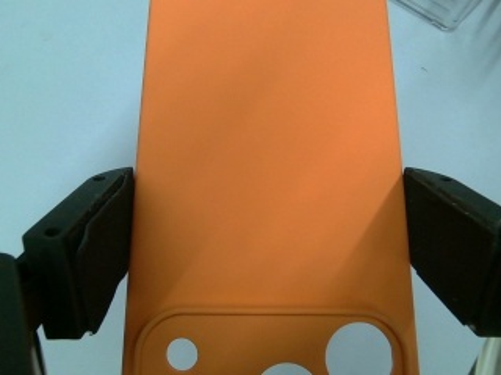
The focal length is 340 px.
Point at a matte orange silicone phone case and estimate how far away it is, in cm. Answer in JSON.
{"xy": [270, 261], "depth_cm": 9.0}
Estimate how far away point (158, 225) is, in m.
0.09
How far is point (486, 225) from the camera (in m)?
0.07
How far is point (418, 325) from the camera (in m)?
0.20
